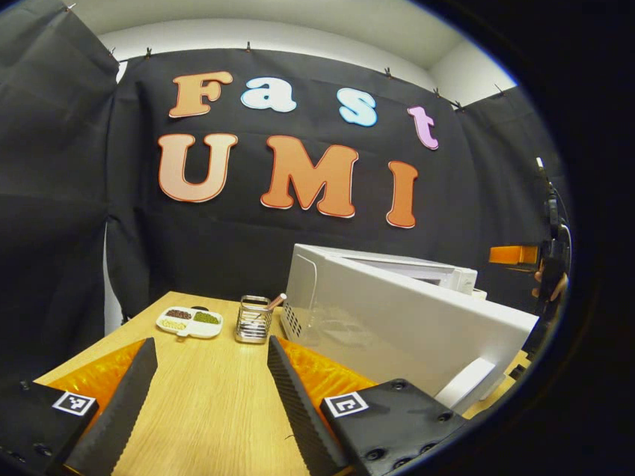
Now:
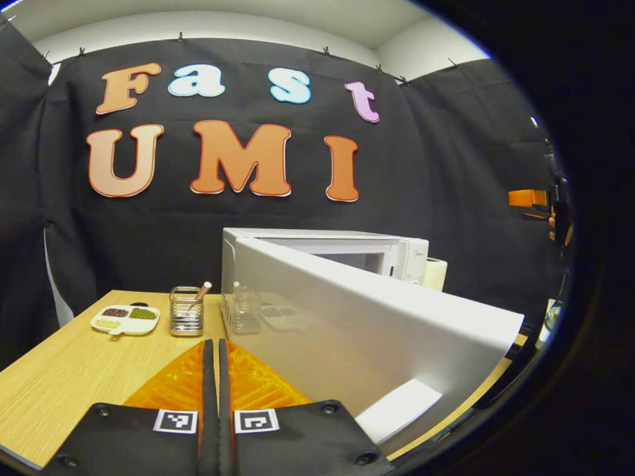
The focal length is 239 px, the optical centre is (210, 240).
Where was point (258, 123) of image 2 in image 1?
[328, 143]
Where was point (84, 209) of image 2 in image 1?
[148, 210]
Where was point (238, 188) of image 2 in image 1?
[306, 205]
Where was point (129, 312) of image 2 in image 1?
[192, 315]
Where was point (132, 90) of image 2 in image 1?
[204, 97]
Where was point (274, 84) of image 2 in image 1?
[342, 105]
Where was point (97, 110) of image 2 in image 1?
[170, 113]
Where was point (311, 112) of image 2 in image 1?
[377, 136]
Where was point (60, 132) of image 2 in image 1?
[129, 130]
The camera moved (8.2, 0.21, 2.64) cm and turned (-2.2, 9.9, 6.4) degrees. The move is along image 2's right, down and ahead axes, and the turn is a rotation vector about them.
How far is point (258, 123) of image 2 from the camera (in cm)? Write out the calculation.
In image 1: (328, 143)
Lens distortion: too large to triangulate
Depth by eye ≈ 77.0 cm
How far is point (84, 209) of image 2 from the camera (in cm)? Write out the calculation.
In image 1: (148, 210)
Lens distortion: too large to triangulate
Depth by eye ≈ 82.3 cm
